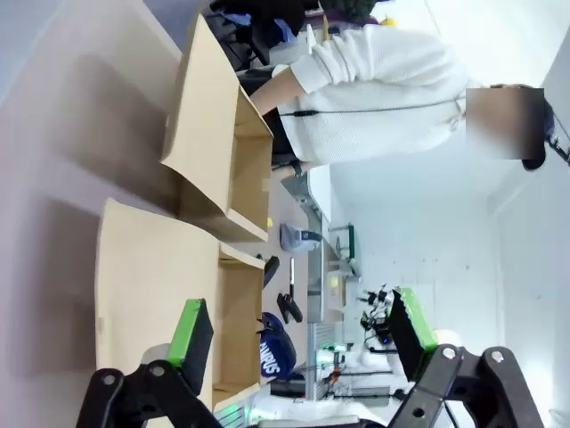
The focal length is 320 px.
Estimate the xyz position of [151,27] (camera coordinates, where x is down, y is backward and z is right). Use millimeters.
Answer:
(-297, -411, -207)

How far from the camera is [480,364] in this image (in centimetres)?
9.0

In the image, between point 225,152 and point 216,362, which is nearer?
point 225,152

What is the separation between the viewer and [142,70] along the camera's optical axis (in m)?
0.403

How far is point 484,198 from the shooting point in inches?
139.00

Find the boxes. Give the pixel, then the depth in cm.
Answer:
[223,160], 44.4 cm

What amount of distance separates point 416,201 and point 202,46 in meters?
3.857

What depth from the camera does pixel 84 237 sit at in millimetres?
309

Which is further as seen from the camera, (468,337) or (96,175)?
(468,337)

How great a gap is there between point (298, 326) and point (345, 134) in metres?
0.675

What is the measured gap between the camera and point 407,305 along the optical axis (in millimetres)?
127

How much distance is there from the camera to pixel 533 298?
240.2 centimetres

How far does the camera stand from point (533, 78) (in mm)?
2030

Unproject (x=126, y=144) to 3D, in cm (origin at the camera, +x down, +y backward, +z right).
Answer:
(-9.7, -37.8, -20.7)

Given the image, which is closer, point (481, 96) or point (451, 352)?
point (451, 352)

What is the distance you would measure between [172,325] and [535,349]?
3.253 metres

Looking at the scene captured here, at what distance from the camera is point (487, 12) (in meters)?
1.852

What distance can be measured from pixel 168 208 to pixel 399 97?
645mm
